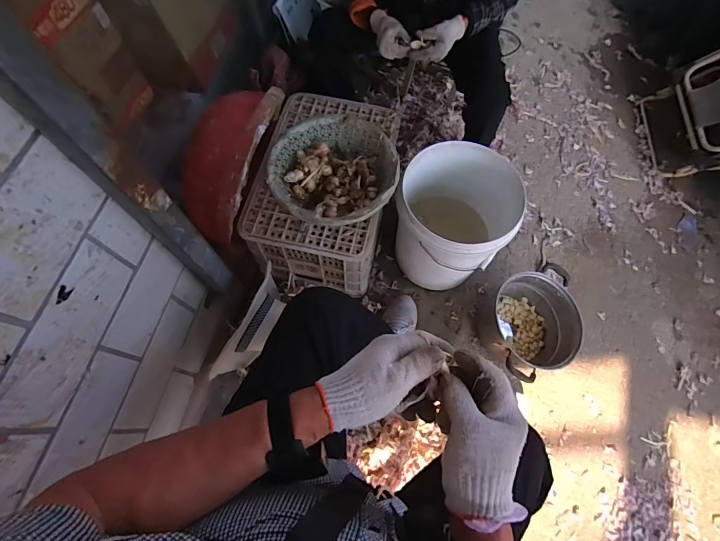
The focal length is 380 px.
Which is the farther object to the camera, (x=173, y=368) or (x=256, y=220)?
(x=256, y=220)

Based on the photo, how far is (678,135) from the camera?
216.3cm

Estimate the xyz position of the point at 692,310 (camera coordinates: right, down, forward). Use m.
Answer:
(1.470, 0.173, 1.642)

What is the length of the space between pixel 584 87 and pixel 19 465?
270.1 centimetres

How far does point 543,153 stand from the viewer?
175.1cm

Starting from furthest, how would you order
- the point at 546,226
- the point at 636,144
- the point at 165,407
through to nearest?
the point at 636,144 → the point at 546,226 → the point at 165,407

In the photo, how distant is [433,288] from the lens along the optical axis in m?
1.329

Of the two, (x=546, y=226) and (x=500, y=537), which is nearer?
(x=500, y=537)

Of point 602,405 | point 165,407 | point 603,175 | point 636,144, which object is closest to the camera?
point 165,407

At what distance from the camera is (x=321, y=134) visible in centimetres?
112.3

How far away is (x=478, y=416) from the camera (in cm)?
37.3

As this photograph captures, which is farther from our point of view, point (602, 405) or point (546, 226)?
point (546, 226)

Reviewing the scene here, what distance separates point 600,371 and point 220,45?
1753mm

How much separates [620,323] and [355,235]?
116.9 centimetres

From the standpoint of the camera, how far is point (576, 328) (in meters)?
1.196

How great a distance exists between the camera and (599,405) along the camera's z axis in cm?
133.1

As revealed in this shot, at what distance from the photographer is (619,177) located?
6.042 feet

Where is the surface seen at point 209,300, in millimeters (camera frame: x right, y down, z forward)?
(-435, 86, 1099)

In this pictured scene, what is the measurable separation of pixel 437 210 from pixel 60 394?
3.617ft

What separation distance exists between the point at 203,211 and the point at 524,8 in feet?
7.719

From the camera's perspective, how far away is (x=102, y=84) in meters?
1.086

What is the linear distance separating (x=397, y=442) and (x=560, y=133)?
165.0 centimetres

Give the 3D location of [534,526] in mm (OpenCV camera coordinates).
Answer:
(531, 774, 1149)
